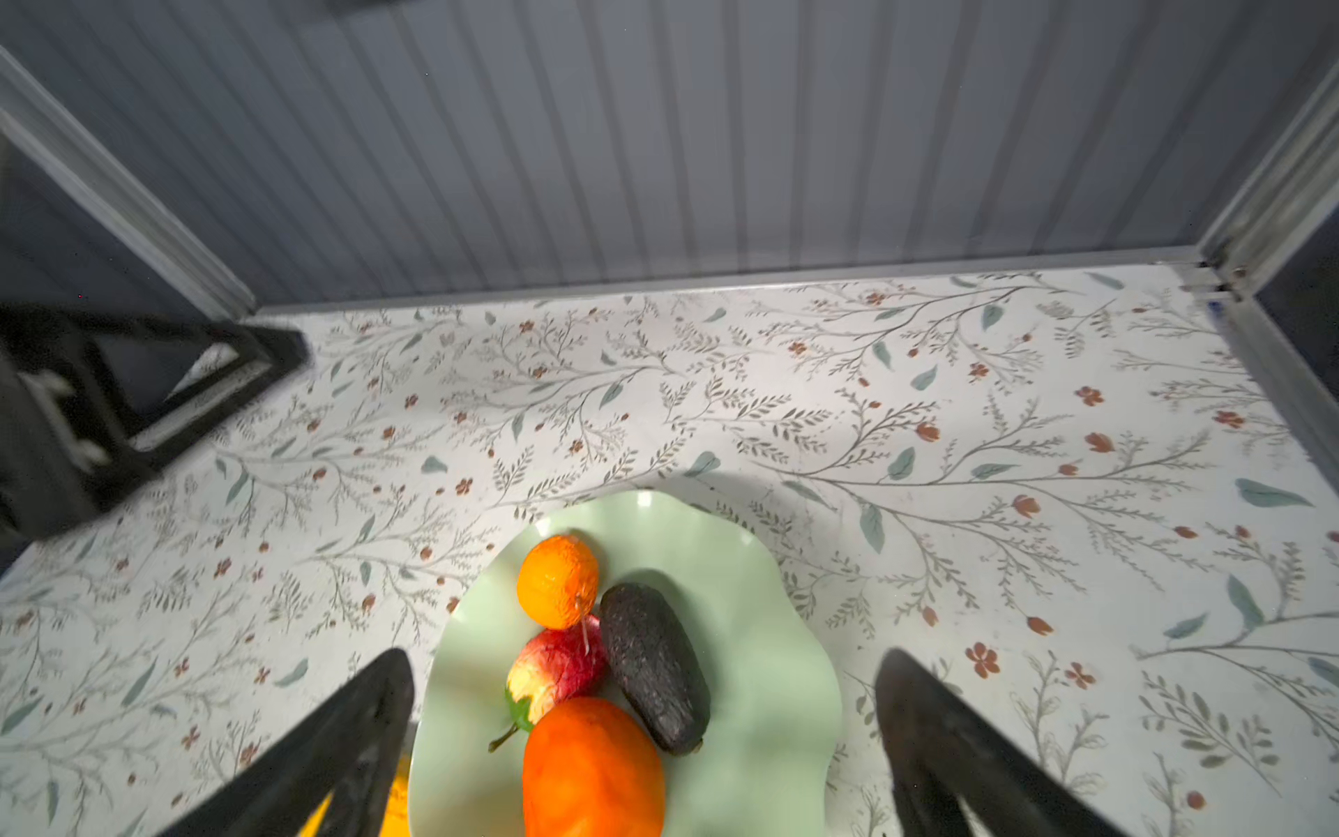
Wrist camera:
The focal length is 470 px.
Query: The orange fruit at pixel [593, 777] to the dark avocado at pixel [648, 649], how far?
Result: 2.5 in
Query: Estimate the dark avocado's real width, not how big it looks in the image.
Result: 1.8 in
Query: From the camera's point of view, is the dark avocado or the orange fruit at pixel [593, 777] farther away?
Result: the dark avocado
